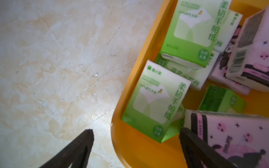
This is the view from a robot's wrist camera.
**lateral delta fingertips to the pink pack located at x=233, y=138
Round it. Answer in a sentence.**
The sideways correction needed to align the end effector with the pink pack located at x=233, y=138 is 9 cm right.

